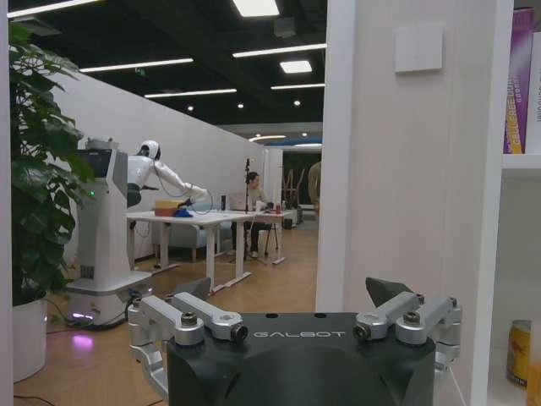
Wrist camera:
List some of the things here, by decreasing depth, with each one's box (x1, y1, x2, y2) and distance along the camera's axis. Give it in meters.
1. grey sofa: [152, 205, 232, 261], 4.430 m
2. blue cloth: [173, 207, 194, 217], 3.273 m
3. yellow box: [154, 200, 185, 217], 3.214 m
4. white humanoid robot: [128, 140, 209, 207], 2.791 m
5. white plant pot: [13, 299, 46, 382], 1.754 m
6. green potted plant: [9, 23, 92, 381], 1.610 m
7. white light switch: [395, 24, 443, 73], 0.665 m
8. yellow can: [506, 320, 531, 387], 0.526 m
9. purple box: [504, 8, 534, 154], 0.453 m

